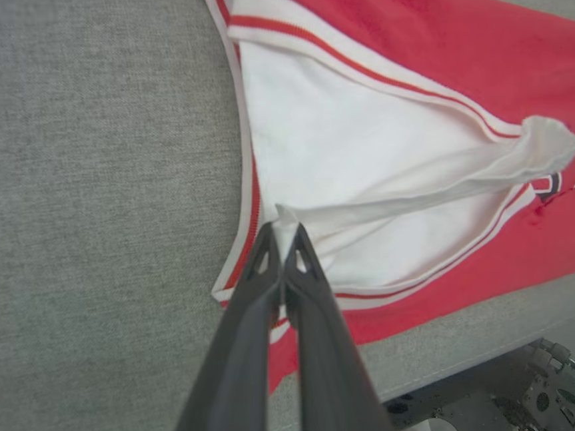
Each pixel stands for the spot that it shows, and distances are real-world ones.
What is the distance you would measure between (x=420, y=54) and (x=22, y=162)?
186 millimetres

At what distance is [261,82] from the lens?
0.441ft

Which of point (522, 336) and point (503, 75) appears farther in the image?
point (522, 336)

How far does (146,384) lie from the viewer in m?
0.132

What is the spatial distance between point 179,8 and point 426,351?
0.210 meters

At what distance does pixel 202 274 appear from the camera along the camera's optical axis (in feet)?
0.450

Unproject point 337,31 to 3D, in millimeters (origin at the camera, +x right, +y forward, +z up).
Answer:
(23, 145, 83)

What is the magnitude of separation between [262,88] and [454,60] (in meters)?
0.111

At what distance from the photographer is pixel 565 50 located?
0.662 feet

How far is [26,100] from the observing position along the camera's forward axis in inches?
4.59

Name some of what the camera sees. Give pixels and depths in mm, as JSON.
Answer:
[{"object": "treaded wheel", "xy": [572, 394], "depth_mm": 453}]

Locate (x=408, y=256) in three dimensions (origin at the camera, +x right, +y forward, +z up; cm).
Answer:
(5.8, 15.8, -1.9)

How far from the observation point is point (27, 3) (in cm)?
11.8

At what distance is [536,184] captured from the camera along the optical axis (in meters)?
0.191

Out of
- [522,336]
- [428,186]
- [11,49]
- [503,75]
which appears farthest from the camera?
[522,336]

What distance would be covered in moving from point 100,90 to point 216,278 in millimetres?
91

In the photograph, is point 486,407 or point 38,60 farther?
point 486,407

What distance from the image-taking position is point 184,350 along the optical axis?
0.448 ft
